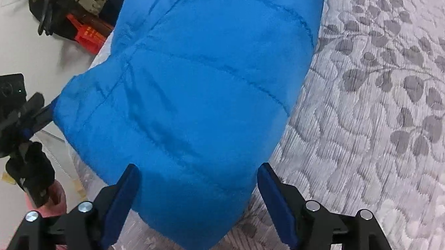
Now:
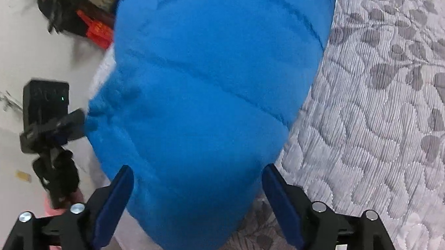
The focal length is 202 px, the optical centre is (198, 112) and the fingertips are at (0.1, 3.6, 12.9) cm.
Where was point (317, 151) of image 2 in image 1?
[293, 146]
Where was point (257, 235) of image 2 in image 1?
[242, 224]
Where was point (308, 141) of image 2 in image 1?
[286, 138]
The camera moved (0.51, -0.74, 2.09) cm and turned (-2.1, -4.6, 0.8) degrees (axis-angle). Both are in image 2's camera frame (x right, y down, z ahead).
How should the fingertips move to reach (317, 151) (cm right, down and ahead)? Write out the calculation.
Same point in image 1: (293, 146)
Lens distortion: too large to triangulate
Depth: about 13.7 cm
Right of the camera: about 9.3 cm
Down from the camera: about 3.1 cm
Offset = (right, down, depth) - fingertips = (9.3, 3.1, 13.7) - (0.1, 3.6, 12.9) = (9.2, -0.5, 0.8) cm
Between the fingers? no
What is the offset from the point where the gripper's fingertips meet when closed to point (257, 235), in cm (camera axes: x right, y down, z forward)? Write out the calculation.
Same point in image 1: (242, 224)
Lens distortion: too large to triangulate
Depth: about 14.3 cm
Right of the camera: about 5.0 cm
Down from the camera: about 10.5 cm
Offset = (right, down, depth) - fingertips = (5.0, 10.5, 14.3) - (0.1, 3.6, 12.9) = (4.9, 6.9, 1.4) cm
Between the fingers? no
